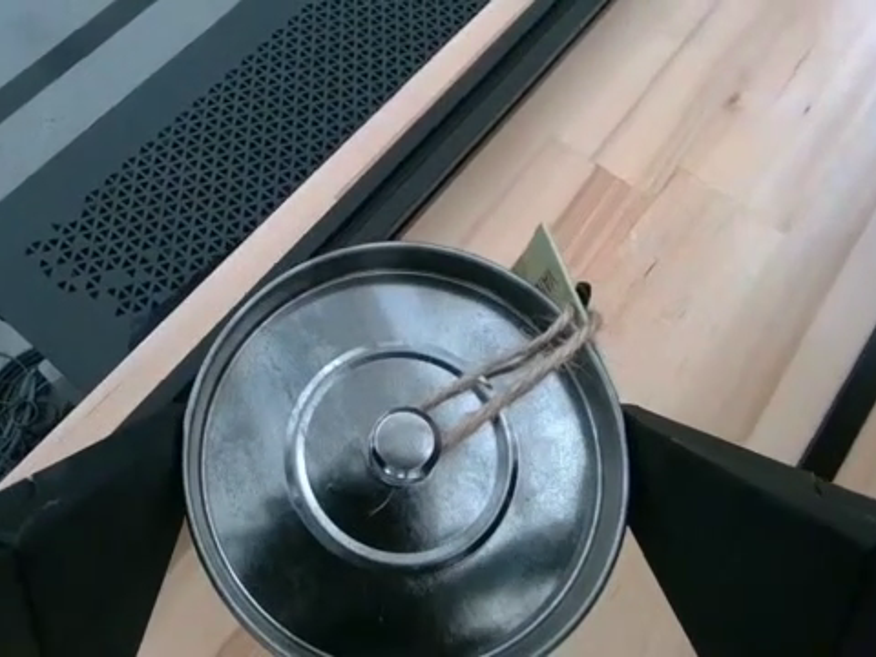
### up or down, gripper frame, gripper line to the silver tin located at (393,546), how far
down: 0.9 centimeters

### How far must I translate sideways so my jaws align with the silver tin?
left: 0.3 centimeters

